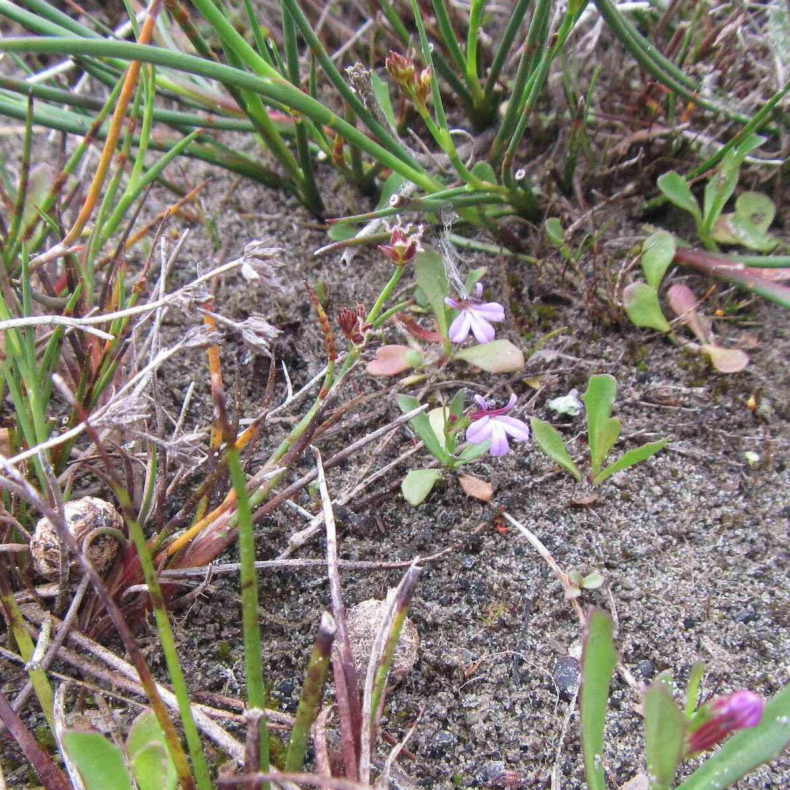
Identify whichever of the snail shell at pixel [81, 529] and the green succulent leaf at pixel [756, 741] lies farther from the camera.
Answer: the snail shell
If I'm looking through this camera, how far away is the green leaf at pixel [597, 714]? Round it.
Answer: 11 cm
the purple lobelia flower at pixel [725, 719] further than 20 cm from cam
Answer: no
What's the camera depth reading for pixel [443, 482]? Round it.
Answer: 16 cm
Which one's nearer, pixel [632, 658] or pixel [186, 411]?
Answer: pixel [632, 658]
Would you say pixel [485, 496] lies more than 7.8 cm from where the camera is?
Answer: yes
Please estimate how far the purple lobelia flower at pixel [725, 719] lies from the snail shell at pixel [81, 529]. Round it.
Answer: 9 cm
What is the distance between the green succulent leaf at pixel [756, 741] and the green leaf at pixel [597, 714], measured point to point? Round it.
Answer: 2 cm
